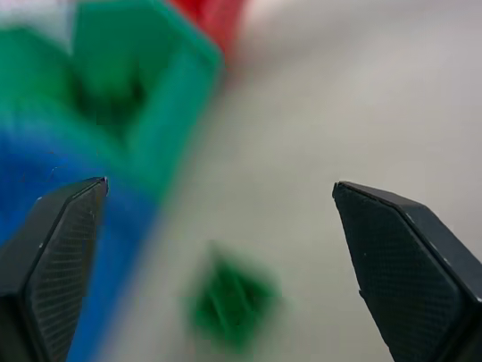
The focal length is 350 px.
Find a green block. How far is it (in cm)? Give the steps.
Location: (235, 301)
Edges: (203, 289), (262, 322)
Apparent size = sqrt((262 - 203)**2 + (322 - 289)**2) = 68 px
True size ~ 2.8 cm
Depth = focal length * true size / apparent size = 350 * 2.8 / 68 = 14.4 cm
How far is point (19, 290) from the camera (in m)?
0.05
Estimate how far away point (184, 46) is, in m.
0.23
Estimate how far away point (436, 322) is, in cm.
6.1
